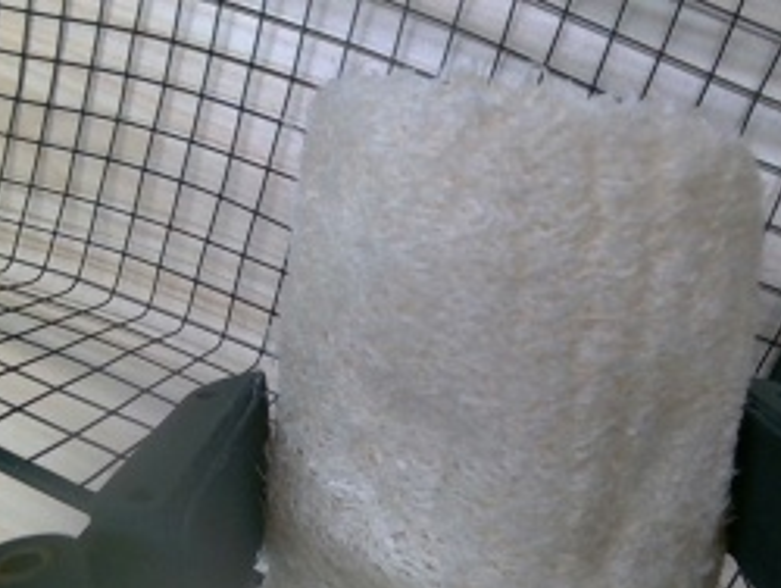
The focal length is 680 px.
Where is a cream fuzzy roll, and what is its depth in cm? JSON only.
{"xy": [517, 298], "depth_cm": 6.8}
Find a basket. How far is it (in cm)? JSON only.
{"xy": [35, 148], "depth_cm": 21.2}
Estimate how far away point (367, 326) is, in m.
0.073
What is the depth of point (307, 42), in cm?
18.2
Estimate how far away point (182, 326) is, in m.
0.212
